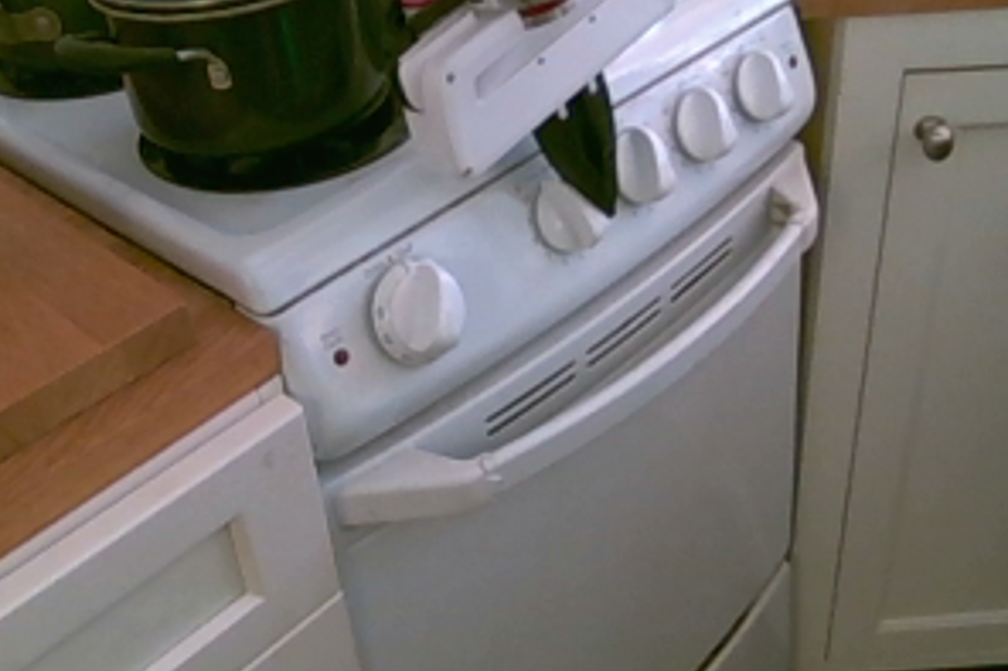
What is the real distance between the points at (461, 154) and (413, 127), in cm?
3.1
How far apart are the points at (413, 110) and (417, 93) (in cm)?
1.5
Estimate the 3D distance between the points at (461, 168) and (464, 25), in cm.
7.7
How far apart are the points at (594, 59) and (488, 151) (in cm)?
9.0
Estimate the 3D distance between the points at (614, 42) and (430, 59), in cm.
13.3
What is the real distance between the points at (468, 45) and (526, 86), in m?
0.052
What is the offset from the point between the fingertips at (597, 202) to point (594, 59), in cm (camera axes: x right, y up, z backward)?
-0.7, 8.1, 6.9
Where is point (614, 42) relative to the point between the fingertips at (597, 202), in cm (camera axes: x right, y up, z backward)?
0.6, 9.2, 6.1
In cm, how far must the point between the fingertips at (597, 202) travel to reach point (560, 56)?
12.2
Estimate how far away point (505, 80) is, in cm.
73.9
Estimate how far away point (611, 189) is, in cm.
83.7
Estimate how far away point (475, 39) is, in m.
0.715
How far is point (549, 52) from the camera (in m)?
0.756
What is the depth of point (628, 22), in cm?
79.2
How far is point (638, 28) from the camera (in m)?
0.800
